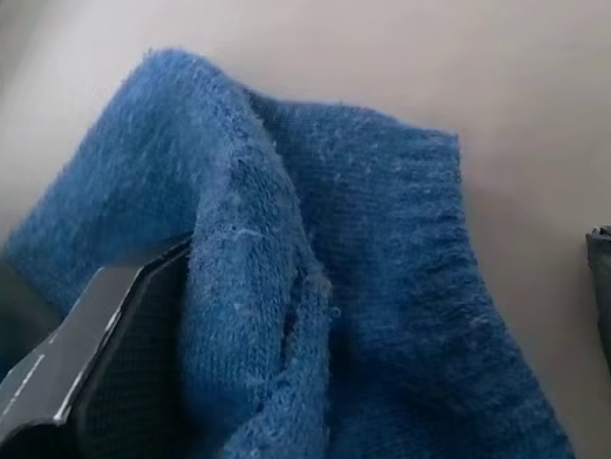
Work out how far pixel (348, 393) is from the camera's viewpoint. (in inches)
~3.5 in
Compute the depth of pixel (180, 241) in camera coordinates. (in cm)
~8.9 cm
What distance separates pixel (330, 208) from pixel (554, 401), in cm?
~4.9 cm
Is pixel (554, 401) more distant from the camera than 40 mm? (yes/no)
yes
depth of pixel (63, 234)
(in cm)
~11.0 cm
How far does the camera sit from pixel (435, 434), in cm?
~8.2 cm
